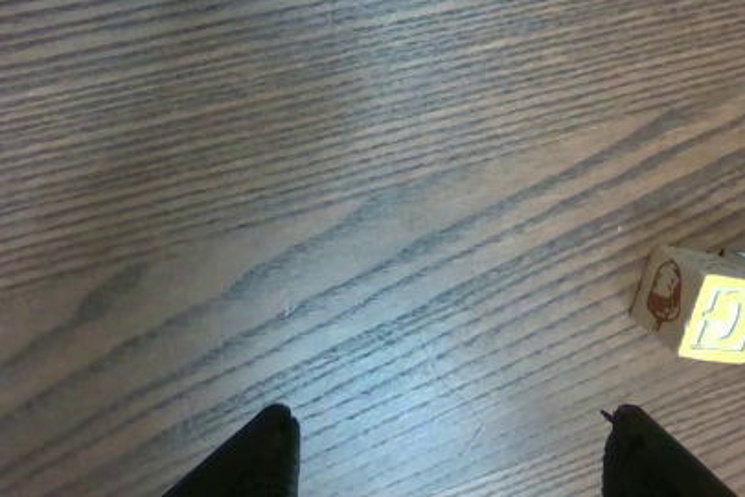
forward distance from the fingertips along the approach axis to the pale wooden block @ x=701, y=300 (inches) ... 3.6
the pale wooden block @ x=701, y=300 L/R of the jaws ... right
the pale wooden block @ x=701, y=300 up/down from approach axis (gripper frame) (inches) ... down 1.3
